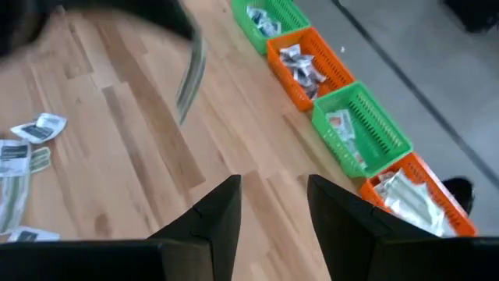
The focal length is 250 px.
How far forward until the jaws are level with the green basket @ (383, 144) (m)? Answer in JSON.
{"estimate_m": 0.329}

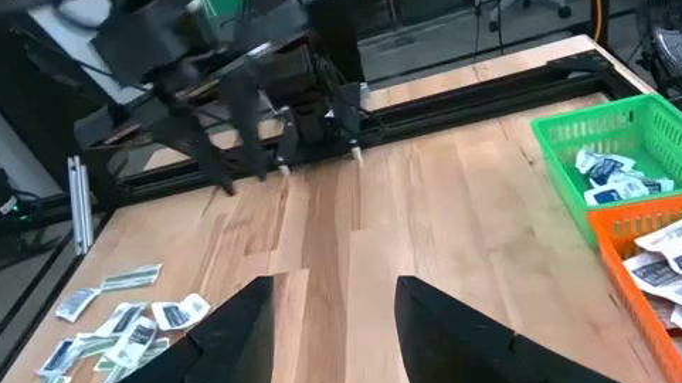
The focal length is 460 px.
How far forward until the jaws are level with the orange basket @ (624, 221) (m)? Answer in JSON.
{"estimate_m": 0.224}

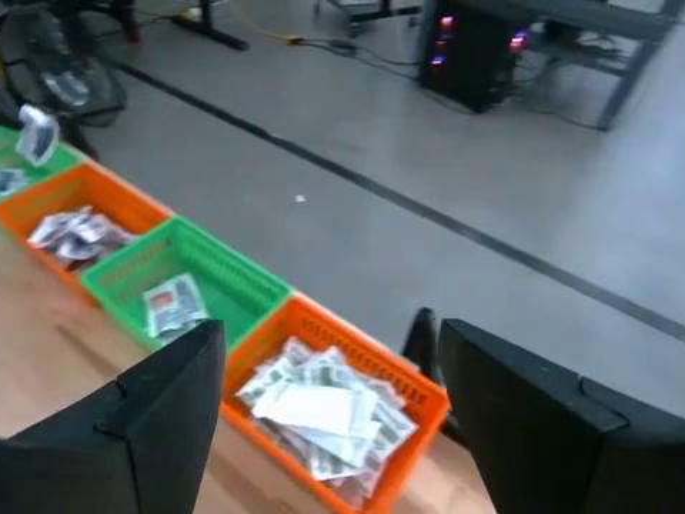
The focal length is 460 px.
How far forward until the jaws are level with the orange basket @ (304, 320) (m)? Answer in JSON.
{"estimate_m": 0.249}

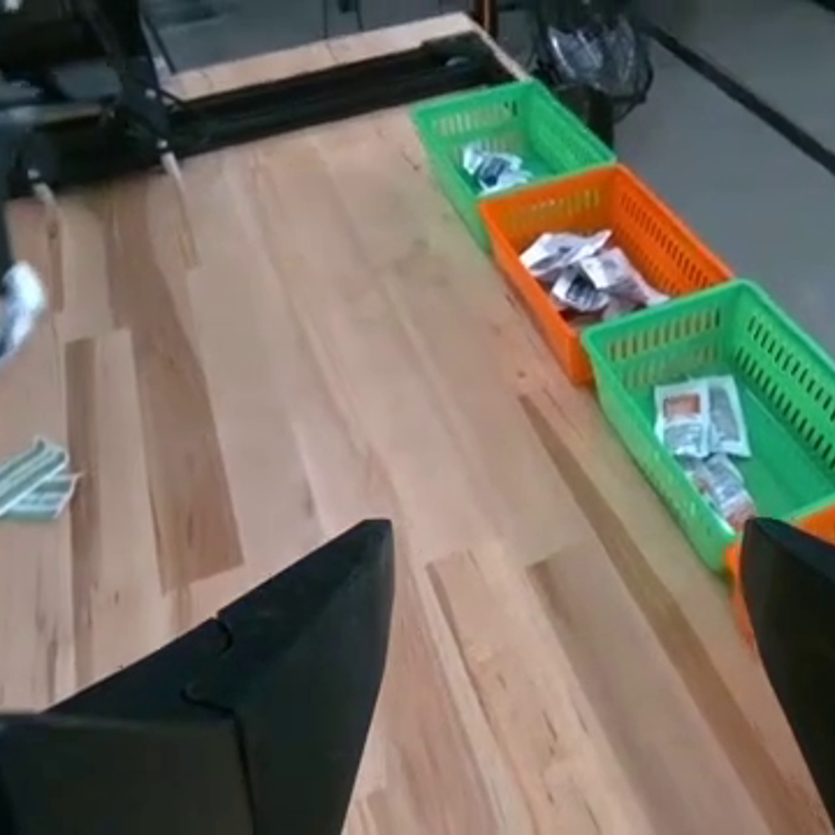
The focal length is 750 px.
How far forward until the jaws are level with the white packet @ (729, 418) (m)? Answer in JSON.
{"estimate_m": 0.311}

